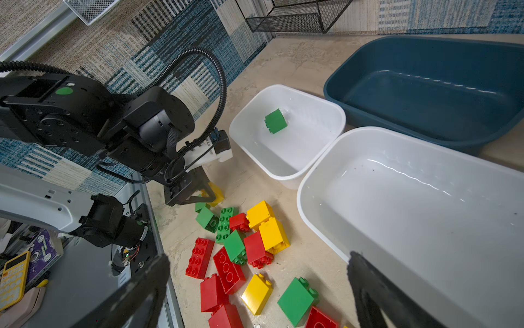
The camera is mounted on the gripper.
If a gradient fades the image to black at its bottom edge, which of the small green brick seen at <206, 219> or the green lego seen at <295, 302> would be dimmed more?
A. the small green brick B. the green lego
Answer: B.
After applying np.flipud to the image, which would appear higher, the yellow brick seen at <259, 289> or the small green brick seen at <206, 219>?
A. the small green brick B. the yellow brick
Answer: B.
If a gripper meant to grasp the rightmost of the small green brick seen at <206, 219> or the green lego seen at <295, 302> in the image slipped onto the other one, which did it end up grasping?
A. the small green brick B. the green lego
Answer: A.
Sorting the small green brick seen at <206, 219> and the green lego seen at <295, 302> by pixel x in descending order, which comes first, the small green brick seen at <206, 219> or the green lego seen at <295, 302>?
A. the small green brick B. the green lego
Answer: B.
